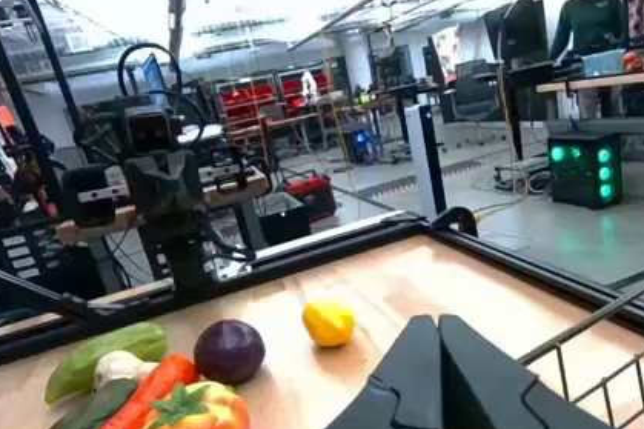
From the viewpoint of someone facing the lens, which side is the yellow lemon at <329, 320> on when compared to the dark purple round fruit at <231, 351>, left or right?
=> Left.
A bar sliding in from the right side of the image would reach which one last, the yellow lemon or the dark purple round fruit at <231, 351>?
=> The dark purple round fruit.
